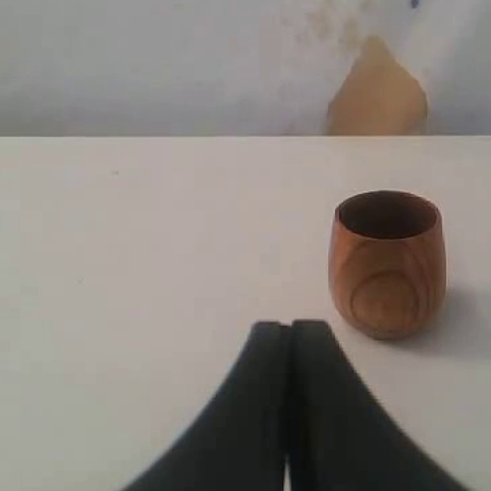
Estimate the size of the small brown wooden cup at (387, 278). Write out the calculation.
Real size: about 9.6 cm
Opposite edges: (387, 191), (387, 338)
Apparent size = 338 - 191 = 147 px
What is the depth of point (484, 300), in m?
0.463
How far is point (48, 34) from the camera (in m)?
0.774
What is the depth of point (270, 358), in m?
0.099
